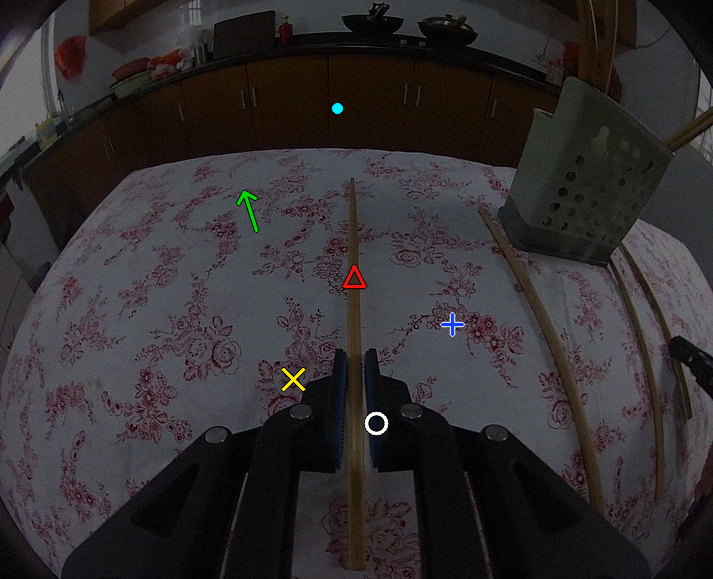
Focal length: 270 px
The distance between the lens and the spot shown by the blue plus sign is 14.8cm.
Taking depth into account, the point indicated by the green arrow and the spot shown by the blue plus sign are 20.6cm apart.
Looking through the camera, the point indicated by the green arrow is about 22.7cm away.
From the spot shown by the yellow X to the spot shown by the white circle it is 6.5cm.
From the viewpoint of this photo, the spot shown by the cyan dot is 107.9cm away.
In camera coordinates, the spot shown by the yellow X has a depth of 12.5cm.
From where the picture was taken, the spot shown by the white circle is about 7.1cm away.
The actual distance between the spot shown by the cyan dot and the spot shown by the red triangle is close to 124.3cm.
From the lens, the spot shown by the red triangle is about 16.3cm away.
